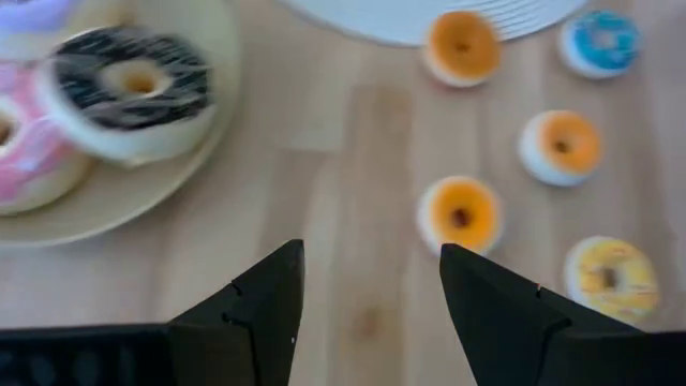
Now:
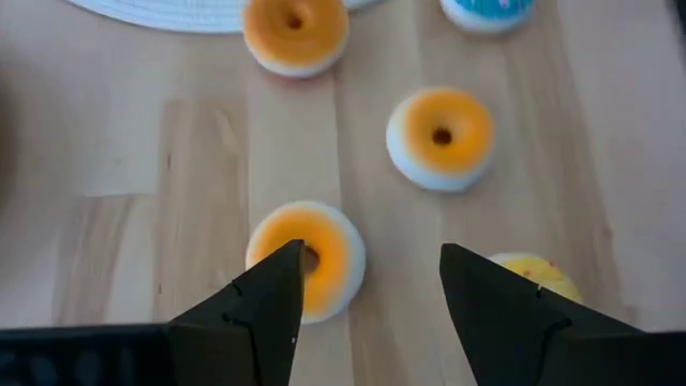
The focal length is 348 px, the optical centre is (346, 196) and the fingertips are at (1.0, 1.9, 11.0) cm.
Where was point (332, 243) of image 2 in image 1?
[486, 208]
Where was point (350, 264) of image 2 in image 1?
[499, 225]
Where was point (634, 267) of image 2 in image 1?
out of view
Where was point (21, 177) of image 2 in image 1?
[244, 127]
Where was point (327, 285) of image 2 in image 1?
[483, 235]
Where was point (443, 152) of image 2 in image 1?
[563, 157]
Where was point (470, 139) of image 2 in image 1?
[584, 150]
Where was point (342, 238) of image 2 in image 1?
[493, 205]
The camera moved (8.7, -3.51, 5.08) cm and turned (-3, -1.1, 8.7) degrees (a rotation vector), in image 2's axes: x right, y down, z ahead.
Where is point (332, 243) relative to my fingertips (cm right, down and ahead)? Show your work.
Same point in image 1: (486, 208)
Lens distortion: small
Corrected for the turn = (486, 208) rotated by (3, 1.1, -8.7) degrees = (493, 168)
Shift in x = 493 - 332 = 161 px
Pixels from centre = 493 - 346 = 147 px
Depth = (focal length · move right - pixels from centre · move ahead) / shift = (348 · 8.7 - 147 · 5.08) / 161 = (3027.6 - 746.76) / 161 = 2280.84 / 161 = 14.2 cm
Right of the camera = (x - centre x) · depth / focal length = (332 - 346) · 14.2 / 348 = -0.6 cm
Down from the camera = (y - centre y) · depth / focal length = (243 - 196) · 14.2 / 348 = 1.9 cm
Offset = (right, down, depth) - fingertips = (-0.6, 1.9, 14.2) - (1.0, 1.9, 11.0) = (-1.6, 0.0, 3.2) cm
Would the fingertips close on that exact spot? no
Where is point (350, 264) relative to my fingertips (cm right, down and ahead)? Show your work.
Same point in image 1: (499, 225)
Lens distortion: small
Corrected for the turn = (499, 225) rotated by (3, 1.1, -8.7) degrees = (508, 183)
Shift in x = 508 - 350 = 158 px
Pixels from centre = 508 - 346 = 162 px
Depth = (focal length · move right - pixels from centre · move ahead) / shift = (348 · 8.7 - 162 · 5.08) / 158 = (3027.6 - 822.96) / 158 = 2204.64 / 158 = 14.0 cm
Right of the camera = (x - centre x) · depth / focal length = (350 - 346) · 14.0 / 348 = 0.2 cm
Down from the camera = (y - centre y) · depth / focal length = (264 - 196) · 14.0 / 348 = 2.7 cm
Offset = (right, down, depth) - fingertips = (0.2, 2.7, 14.0) - (1.0, 1.9, 11.0) = (-0.8, 0.8, 3.0) cm
Would the fingertips close on that exact spot? no
